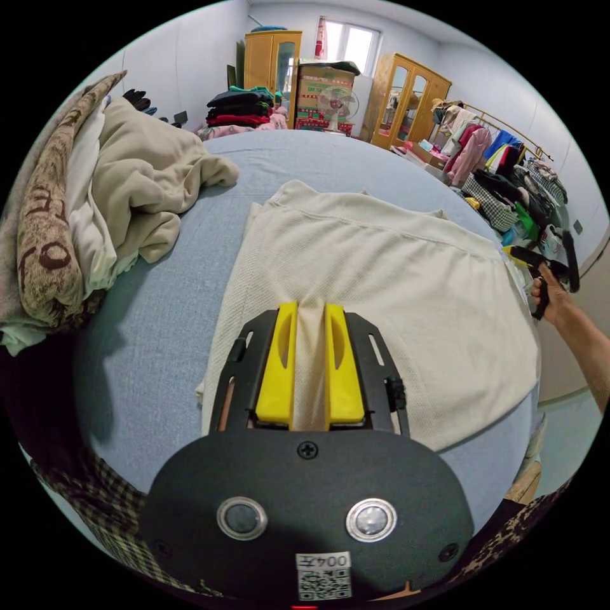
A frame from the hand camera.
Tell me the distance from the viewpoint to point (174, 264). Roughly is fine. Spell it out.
twenty-one centimetres
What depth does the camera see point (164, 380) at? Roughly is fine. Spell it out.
fifteen centimetres
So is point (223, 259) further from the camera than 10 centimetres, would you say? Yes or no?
yes
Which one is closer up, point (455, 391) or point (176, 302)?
point (455, 391)
